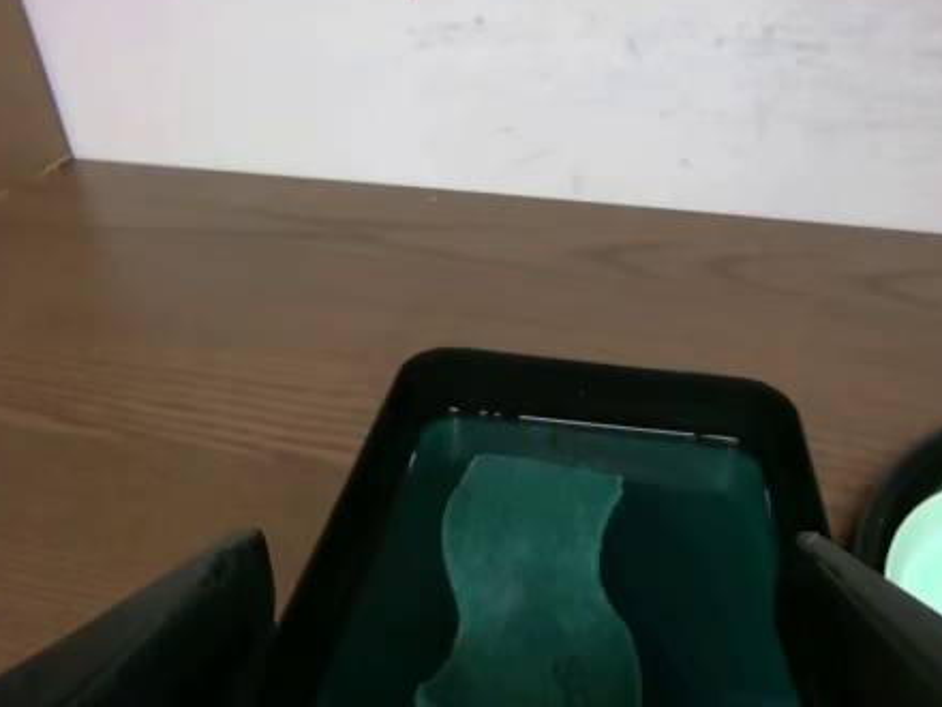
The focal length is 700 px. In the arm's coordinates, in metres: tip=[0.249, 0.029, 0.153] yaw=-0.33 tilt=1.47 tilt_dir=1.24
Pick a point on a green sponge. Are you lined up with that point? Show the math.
Green sponge: pixel (544, 652)
Going straight down, the gripper lands: below the image
Offset right in the image: about 0.011 m
Offset up in the image: about 0.072 m
Image right, in the arm's axes = (cos(yaw), sin(yaw)) = (cos(-0.33), sin(-0.33)) = (0.946, -0.324)
Image up, in the arm's axes = (-sin(yaw), cos(yaw)) = (0.324, 0.946)
Move = offset right * image right + offset up * image up = 0.011 * (0.946, -0.324) + 0.072 * (0.324, 0.946) = (0.034, 0.065) m
Target = tip + move = (0.249, 0.029) + (0.034, 0.065) = (0.283, 0.094) m
Distance to move = sqrt(0.034^2 + 0.065^2) = 0.073 m
Lined up (within 0.02 m)? 0.073 >= 0.02, so no
